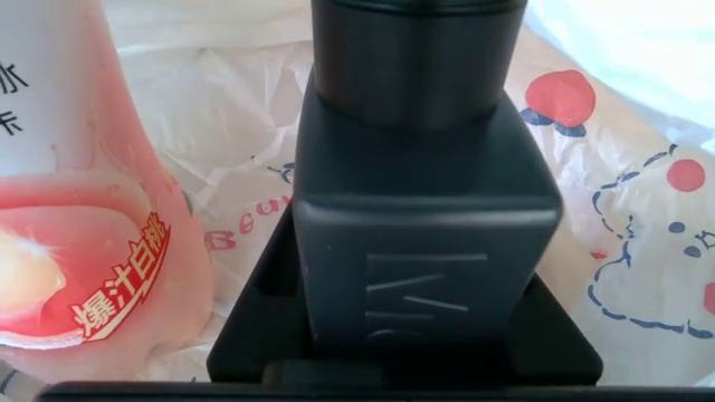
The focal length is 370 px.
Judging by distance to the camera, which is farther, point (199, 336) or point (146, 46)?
point (146, 46)

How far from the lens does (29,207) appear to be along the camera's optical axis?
74 mm

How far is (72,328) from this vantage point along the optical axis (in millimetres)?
94

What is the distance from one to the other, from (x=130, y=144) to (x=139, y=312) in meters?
0.049

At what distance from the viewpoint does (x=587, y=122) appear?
0.149 meters

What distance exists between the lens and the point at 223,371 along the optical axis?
6.7cm

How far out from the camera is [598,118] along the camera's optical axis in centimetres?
14.6

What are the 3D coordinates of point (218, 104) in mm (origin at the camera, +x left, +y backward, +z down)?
(87, -230, -62)

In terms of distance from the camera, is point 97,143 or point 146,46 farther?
point 146,46

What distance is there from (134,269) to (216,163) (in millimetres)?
114

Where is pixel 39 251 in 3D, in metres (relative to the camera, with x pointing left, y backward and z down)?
(0.071, -0.081, 0.011)

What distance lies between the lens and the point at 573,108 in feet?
0.491

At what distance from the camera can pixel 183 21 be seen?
0.207 meters

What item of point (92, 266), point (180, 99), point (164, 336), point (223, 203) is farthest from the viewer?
point (180, 99)

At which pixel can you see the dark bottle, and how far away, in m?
(425,223), 0.050 m

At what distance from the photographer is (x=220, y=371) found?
2.63 inches

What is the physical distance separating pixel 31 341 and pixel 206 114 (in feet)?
0.522

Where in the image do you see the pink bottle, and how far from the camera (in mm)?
(89,268), 89 mm

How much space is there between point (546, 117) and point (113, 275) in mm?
167
